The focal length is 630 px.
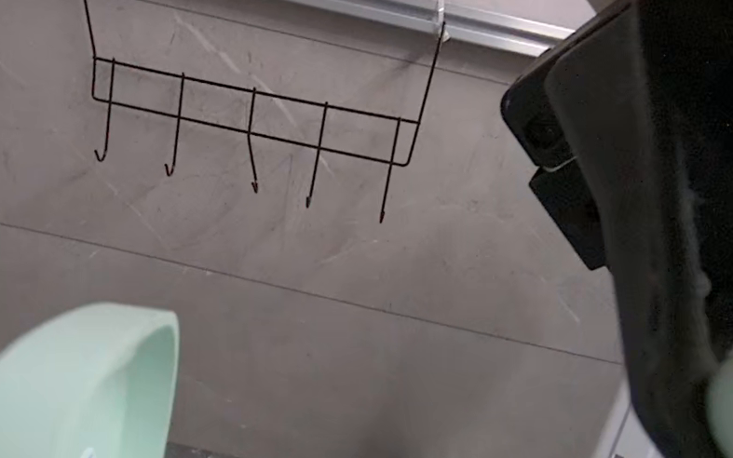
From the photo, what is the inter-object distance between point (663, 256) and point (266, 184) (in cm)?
61.5

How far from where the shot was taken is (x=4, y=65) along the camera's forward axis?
630mm

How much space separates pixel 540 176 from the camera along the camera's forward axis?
6.09 inches

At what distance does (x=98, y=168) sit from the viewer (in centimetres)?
66.0

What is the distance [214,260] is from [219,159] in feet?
0.349

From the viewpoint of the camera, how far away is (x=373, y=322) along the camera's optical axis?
0.725 m

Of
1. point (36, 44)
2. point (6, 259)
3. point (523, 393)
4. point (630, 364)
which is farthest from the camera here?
point (523, 393)

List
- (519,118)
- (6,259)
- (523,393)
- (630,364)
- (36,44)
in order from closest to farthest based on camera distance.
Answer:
(630,364)
(519,118)
(36,44)
(6,259)
(523,393)

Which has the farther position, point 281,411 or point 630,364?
point 281,411

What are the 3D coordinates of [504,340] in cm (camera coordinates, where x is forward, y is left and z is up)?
(74.2, -15.3, -12.2)

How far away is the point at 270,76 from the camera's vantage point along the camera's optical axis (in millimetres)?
653

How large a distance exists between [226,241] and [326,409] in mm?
226

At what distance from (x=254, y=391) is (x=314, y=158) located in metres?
0.269

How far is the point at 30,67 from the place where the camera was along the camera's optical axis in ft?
2.074

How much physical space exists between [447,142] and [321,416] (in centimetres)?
33.2

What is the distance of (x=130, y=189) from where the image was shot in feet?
2.189

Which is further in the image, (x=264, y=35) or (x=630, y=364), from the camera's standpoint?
(x=264, y=35)

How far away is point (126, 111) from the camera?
0.649m

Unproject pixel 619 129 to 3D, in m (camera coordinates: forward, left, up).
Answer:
(0.102, -0.037, 0.014)

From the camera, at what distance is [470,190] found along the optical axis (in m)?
0.700

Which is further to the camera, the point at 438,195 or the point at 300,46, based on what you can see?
the point at 438,195

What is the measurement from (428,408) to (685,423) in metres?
0.707

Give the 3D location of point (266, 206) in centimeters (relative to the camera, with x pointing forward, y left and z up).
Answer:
(68.4, 11.4, 2.3)
